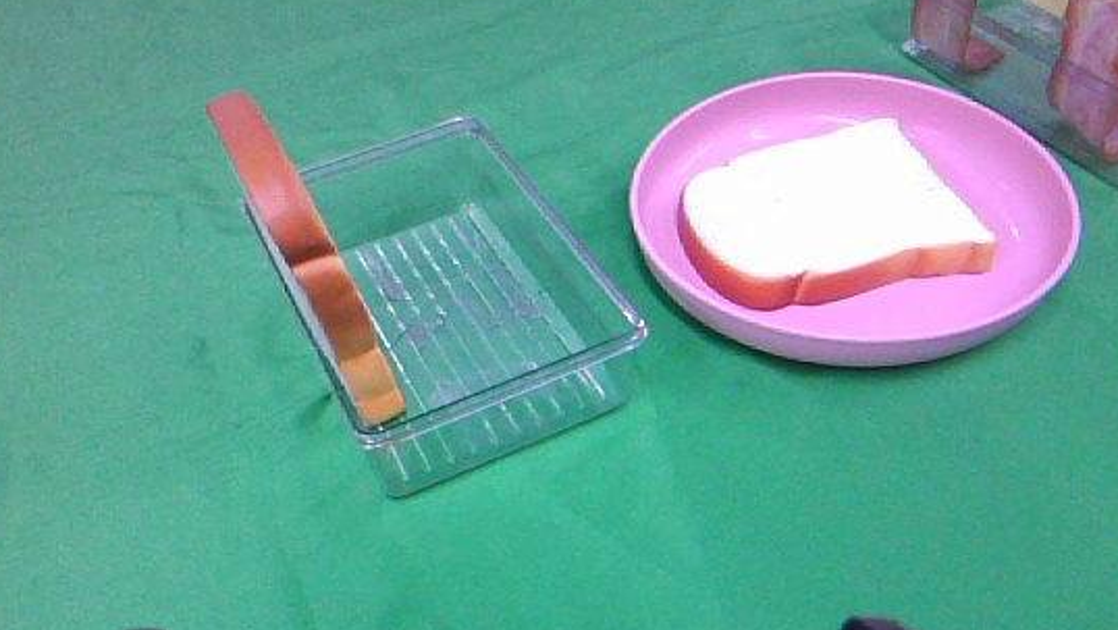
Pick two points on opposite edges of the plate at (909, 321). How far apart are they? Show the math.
Real size ≈ 20.6 cm
Edges: (632, 218), (1079, 218)
Size in the image = 1079 - 632 = 447 px
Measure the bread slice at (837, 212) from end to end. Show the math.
Real size ≈ 13.6 cm
Edges: (682, 243), (953, 190)
Size in the image = √((953 - 682)² + (243 - 190)²) = 276 px
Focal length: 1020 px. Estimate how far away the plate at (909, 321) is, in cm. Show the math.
Distance = focal length · real size / size in the image = 1020 · 20.6 / 447 = 47.0 cm
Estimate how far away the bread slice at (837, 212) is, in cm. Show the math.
Distance = focal length · real size / size in the image = 1020 · 13.6 / 276 = 50.3 cm
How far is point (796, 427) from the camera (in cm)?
45.4
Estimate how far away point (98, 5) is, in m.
0.76
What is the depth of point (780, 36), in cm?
66.3
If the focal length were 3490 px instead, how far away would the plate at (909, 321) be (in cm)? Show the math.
Distance = focal length · real size / size in the image = 3490 · 20.6 / 447 = 160.8 cm
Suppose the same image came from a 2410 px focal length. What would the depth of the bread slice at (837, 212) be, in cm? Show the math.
Distance = focal length · real size / size in the image = 2410 · 13.6 / 276 = 118.8 cm
